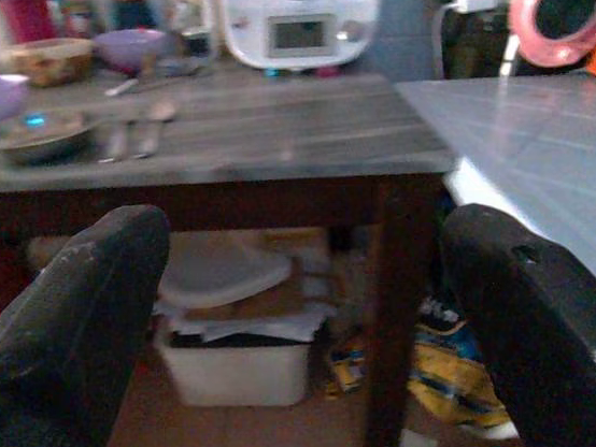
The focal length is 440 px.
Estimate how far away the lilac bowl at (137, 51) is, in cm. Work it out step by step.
Actual span: about 12.3 cm
Edge pixels: (98, 51), (164, 51)
Span in the image = 164 - 98 = 66 px
Distance from the camera = focal length * actual span / span in the image = 440 * 12.3 / 66 = 82.0 cm
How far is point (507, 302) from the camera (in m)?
0.074
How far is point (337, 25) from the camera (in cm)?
73.5
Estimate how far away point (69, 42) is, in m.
0.818
